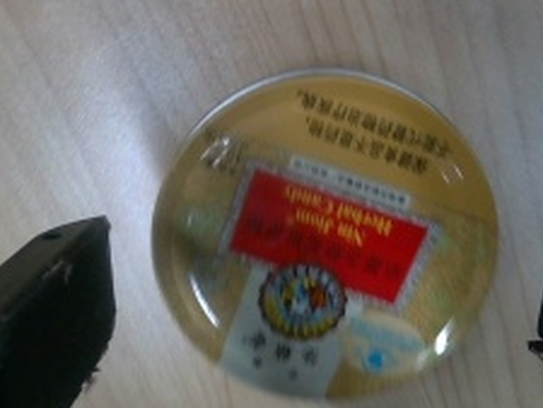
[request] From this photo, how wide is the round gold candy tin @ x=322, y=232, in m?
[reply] Best guess: 0.081 m.
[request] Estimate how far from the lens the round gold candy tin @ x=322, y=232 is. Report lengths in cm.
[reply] I'd say 12.1 cm.
